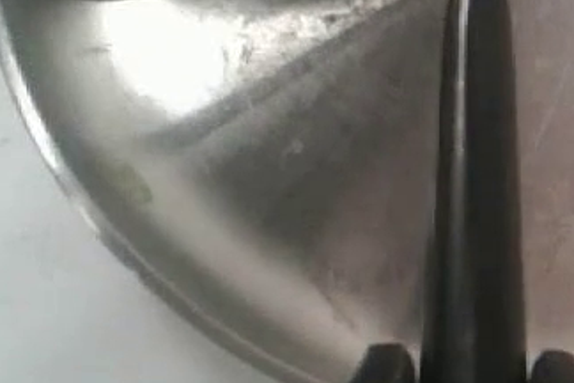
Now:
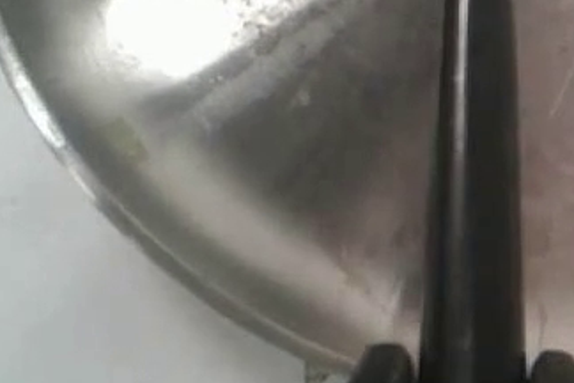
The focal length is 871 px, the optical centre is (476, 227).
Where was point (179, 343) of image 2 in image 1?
[178, 373]
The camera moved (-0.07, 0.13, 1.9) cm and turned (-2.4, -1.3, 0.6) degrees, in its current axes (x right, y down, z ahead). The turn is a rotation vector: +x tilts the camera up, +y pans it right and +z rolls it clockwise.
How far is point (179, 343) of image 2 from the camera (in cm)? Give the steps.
Match in image 1: (178, 373)
Lens distortion: small
Without the rotation = (178, 373) rotated by (2.4, 1.3, -0.6) degrees = (203, 338)
Parallax in x = 203 - 179 = 24 px
Pixels from centre = 203 - 476 = -273 px
Depth = (focal length × move right - pixels from centre × move ahead) / parallax = (871 × (-0.07) - (-273) × 1.9) / 24 = (-60.97 - (-518.7)) / 24 = 457.73 / 24 = 19.1 cm
